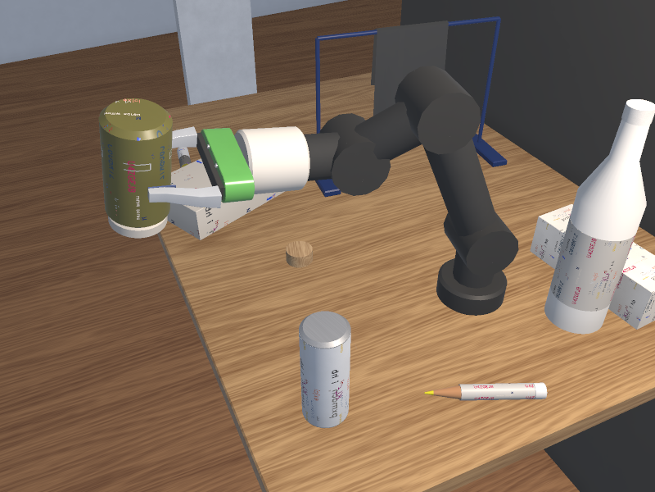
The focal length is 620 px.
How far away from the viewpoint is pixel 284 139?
0.671 meters

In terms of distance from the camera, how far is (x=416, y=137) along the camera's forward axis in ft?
2.217

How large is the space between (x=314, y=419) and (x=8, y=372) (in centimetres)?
122.6

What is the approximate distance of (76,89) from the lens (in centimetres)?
305.4

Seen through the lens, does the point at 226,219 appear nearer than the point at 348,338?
No

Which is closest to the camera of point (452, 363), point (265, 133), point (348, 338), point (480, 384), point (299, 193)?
point (348, 338)

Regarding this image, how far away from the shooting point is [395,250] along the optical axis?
94.6cm

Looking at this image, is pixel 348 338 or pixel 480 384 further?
pixel 480 384

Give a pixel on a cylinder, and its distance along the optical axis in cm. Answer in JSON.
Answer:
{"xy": [299, 254], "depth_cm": 90.4}

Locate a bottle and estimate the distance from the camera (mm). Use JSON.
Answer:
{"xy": [601, 229], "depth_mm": 707}

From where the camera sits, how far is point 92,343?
5.471ft

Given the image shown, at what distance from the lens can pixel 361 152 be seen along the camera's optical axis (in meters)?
0.695

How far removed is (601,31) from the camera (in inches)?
38.05

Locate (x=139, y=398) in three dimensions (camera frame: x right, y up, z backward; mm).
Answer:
(-464, -375, -1520)

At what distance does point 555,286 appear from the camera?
2.611ft

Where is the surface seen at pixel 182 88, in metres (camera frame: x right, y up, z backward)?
(-0.720, 0.786, -3.068)

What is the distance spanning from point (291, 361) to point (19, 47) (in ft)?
10.770

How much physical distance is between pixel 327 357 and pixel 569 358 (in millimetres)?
341

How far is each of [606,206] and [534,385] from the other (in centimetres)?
22.0
